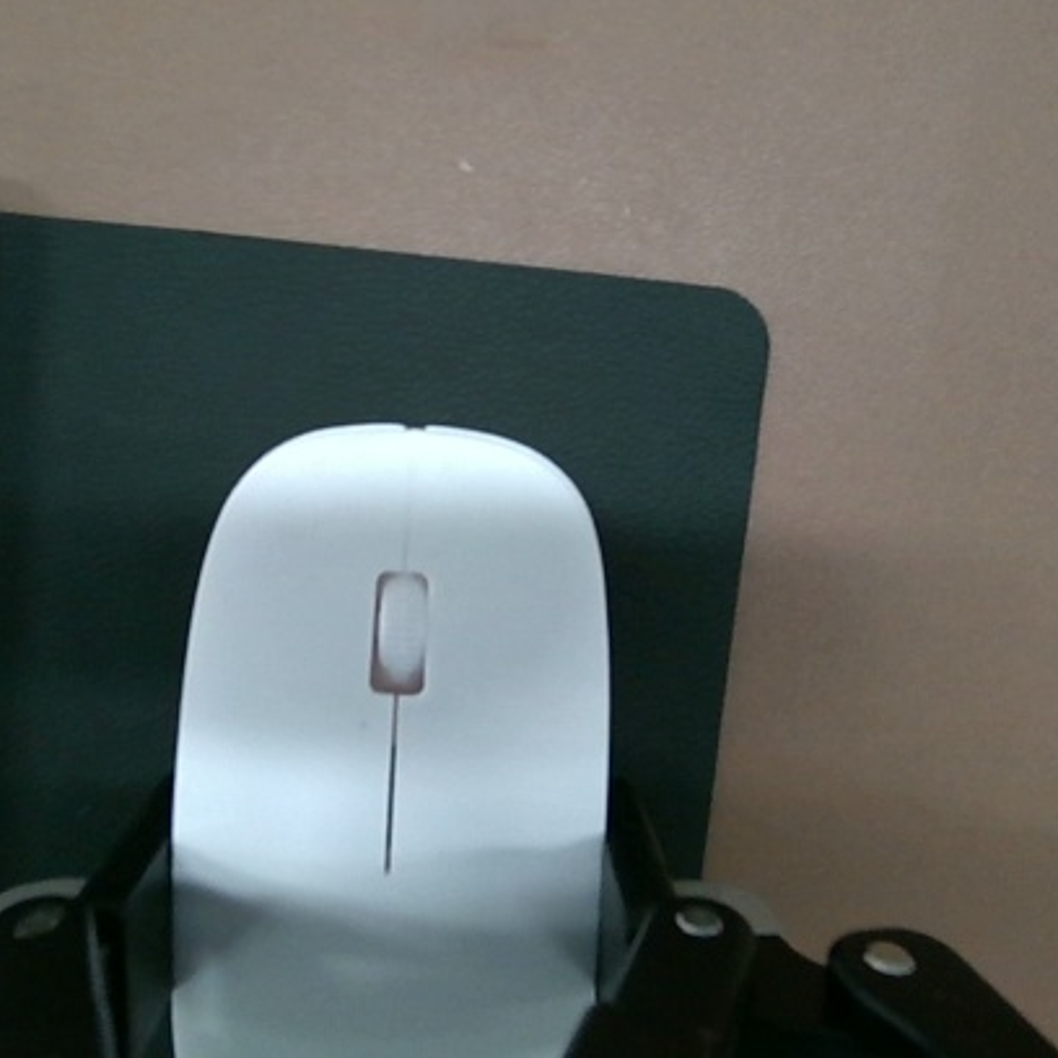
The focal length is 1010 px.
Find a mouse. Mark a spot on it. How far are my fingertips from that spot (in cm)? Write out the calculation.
Where the fingertips would meet: at (393, 826), depth ≈ 16.4 cm
Mouse: at (392, 758), depth ≈ 13.0 cm
Forward = object depth − fingertip depth = 13.0 − 16.4 = -3.4 cm
Right of the fingertips ≈ 0.2 cm
Down from the fingertips ≈ -2.2 cm
Distance = √(forward² + right² + down²) = √((-3.4)² + 0.2² + (-2.2)²) = 4.1 cm
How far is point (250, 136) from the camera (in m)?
0.19
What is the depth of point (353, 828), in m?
0.13
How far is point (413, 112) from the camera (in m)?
0.19
